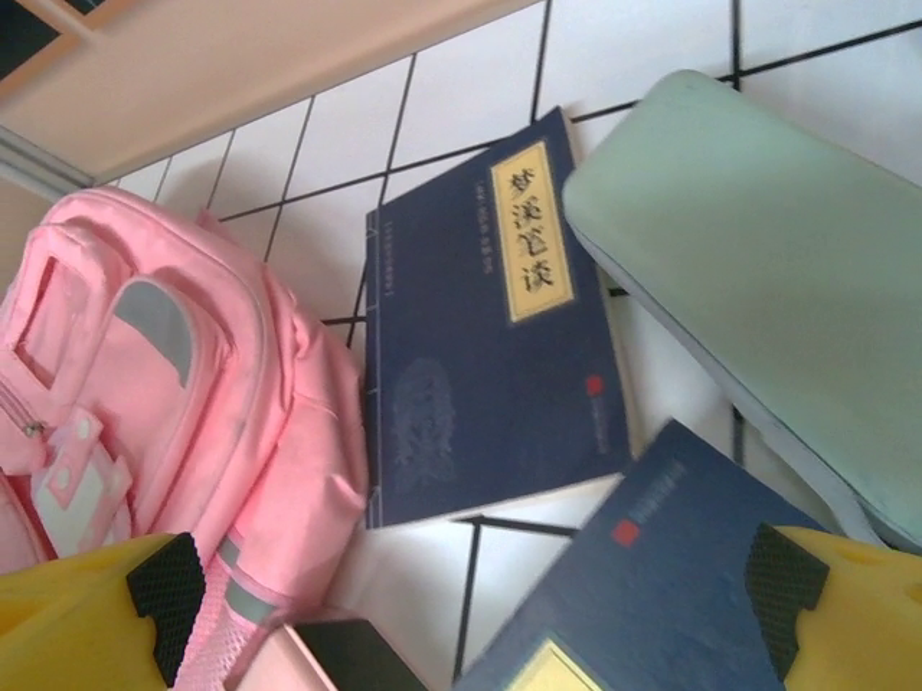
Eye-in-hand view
(1) To set a sponge in the same half of the image as the part of the pale green case at pixel (749,274), should the robot put it in the right or left half?
Solution: Right.
(2) Of the two sideways gaps around the pale green case at pixel (749,274), is the gap to the left border the smaller one?
Solution: No.
